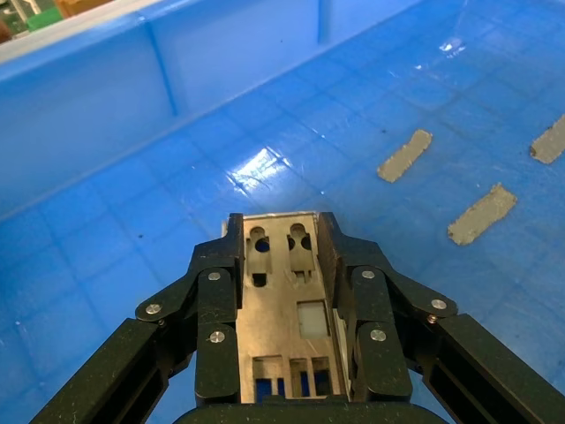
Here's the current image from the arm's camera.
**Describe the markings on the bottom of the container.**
It has a grid of faint, darker straight lines across its shiny surface.

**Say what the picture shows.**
A black gripper holds a metal plate with cut-out holes above a shiny blue container that has three greyish-tan strips on its bottom.

**Please compare the plate at pixel column 282, row 300 and the tray floor at pixel column 119, row 234 and say which is nearer to the camera.**
plate

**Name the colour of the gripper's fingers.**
Black

